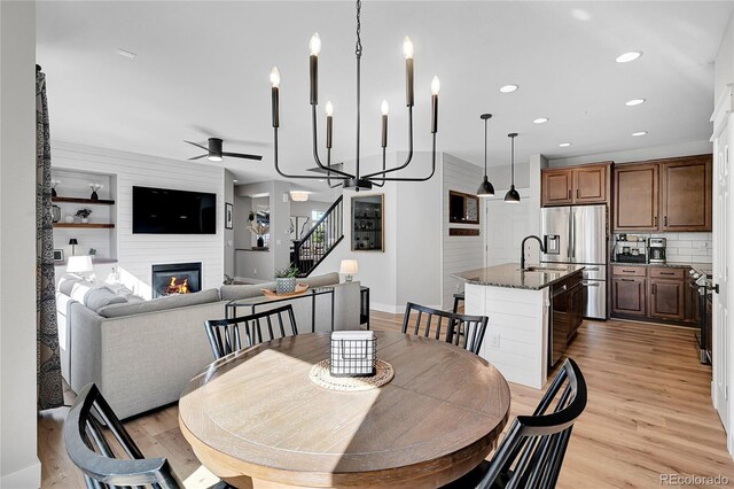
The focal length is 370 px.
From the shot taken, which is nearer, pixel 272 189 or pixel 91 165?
pixel 91 165

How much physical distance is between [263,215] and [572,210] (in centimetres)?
811

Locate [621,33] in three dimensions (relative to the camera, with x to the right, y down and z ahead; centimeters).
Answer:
(177, -146, 257)

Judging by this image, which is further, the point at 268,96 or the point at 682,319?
the point at 682,319

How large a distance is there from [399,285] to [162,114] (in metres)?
4.06

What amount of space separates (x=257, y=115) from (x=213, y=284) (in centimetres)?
432

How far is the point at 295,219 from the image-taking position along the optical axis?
1259 cm

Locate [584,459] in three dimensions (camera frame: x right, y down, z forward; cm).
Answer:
(126, 125, 215)

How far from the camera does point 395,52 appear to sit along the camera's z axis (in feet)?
9.39

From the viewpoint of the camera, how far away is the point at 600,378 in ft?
10.9

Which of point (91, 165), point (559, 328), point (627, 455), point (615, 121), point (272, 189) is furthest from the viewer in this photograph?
point (272, 189)

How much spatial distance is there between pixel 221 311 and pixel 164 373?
589mm

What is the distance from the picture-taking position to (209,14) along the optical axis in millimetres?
2389

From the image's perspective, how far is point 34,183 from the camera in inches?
78.0

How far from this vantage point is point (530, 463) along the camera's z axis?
0.98m

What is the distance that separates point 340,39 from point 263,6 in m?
0.59

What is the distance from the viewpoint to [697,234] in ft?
17.5

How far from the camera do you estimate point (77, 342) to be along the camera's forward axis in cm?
282

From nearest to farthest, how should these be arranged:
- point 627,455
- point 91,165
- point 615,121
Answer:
point 627,455, point 615,121, point 91,165

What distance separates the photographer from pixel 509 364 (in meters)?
3.32

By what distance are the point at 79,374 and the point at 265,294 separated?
4.78 ft

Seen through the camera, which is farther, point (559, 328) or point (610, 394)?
point (559, 328)

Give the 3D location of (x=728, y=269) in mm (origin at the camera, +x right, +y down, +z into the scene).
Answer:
(2228, 152, 2279)
